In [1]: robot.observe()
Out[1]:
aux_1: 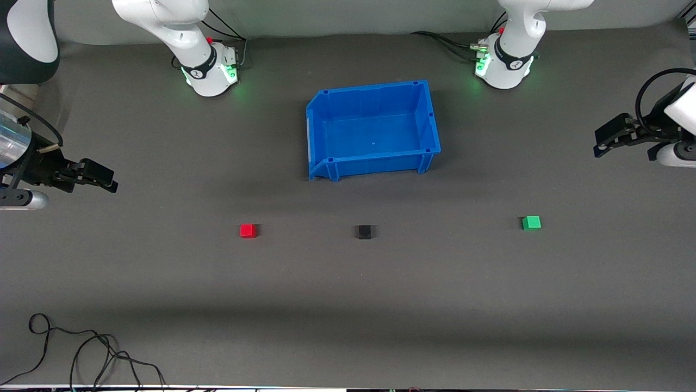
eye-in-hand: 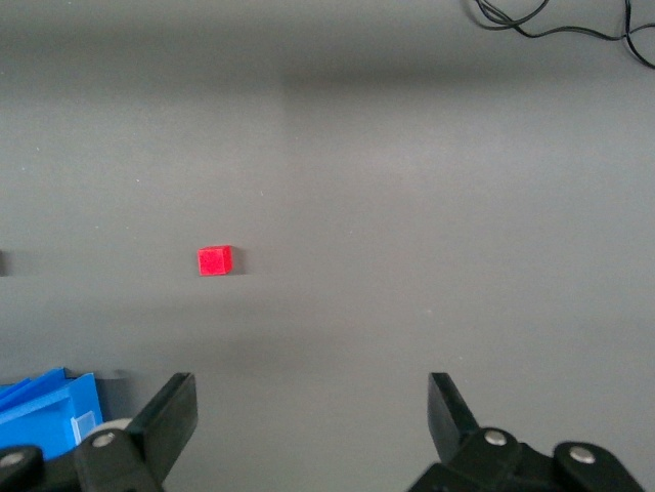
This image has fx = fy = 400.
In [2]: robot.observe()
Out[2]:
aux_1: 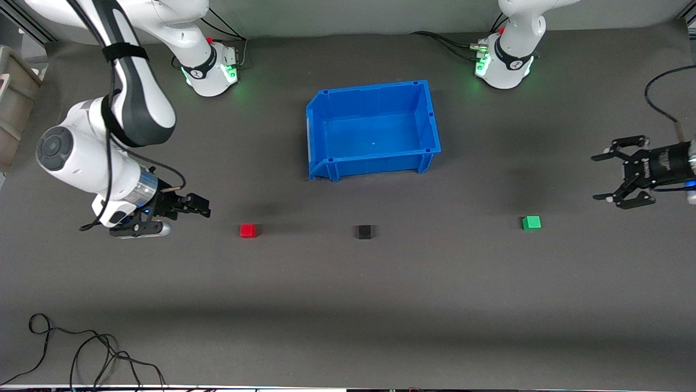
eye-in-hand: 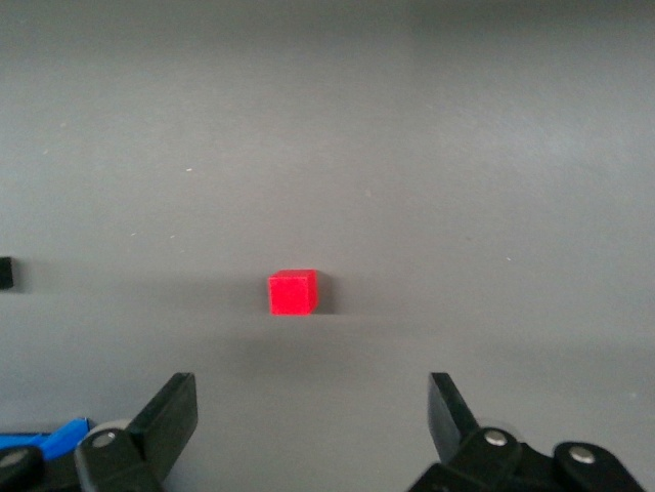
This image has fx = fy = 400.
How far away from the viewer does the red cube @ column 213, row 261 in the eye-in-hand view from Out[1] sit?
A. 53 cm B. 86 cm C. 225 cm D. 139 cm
A.

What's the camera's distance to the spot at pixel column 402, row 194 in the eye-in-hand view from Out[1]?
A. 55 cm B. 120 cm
A.

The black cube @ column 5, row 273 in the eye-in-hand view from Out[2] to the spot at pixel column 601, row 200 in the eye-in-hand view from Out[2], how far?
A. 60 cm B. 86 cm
A.

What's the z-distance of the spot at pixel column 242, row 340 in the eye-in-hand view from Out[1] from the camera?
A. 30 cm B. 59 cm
B.

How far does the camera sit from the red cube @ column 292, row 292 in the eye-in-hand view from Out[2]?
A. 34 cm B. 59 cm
A.

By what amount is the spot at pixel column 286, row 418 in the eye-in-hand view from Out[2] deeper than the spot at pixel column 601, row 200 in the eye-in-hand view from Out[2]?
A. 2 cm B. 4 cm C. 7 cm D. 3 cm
C.

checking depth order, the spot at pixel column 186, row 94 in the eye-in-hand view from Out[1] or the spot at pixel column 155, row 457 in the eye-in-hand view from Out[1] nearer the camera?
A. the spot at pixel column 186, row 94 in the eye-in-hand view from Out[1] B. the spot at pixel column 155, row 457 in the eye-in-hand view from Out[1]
B.

